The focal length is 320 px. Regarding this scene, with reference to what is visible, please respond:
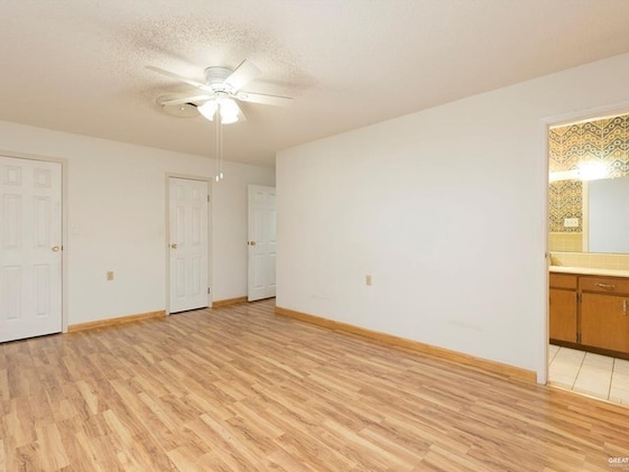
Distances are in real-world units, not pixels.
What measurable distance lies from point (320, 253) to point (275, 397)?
2.24 meters

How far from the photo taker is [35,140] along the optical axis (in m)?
3.83

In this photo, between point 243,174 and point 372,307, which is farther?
point 243,174

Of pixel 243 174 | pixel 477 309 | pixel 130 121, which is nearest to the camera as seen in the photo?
pixel 477 309

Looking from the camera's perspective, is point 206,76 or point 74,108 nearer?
point 206,76

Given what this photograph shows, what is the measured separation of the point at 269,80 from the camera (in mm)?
2605

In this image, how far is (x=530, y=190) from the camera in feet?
8.66

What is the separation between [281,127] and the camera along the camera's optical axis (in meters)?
3.82

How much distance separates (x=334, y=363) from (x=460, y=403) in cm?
113

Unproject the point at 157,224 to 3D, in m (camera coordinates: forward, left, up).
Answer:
(4.80, 2.35, 0.17)

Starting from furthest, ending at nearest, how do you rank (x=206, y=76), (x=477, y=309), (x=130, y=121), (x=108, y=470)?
(x=130, y=121)
(x=477, y=309)
(x=206, y=76)
(x=108, y=470)

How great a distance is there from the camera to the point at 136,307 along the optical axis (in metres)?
4.59

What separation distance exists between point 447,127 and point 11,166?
4826 millimetres

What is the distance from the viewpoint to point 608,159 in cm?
360

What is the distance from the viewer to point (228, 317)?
15.5 ft

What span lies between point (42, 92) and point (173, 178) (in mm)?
2197

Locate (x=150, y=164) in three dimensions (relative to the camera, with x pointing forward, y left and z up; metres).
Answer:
(4.74, 2.42, 1.06)

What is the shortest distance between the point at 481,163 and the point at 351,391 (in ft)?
7.49

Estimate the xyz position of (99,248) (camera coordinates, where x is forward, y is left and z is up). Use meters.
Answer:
(4.29, 2.88, -0.17)

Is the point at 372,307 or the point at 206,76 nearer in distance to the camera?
the point at 206,76

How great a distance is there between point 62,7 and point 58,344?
135 inches

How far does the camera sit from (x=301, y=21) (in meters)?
1.89

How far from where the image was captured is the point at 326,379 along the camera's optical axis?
2711 mm
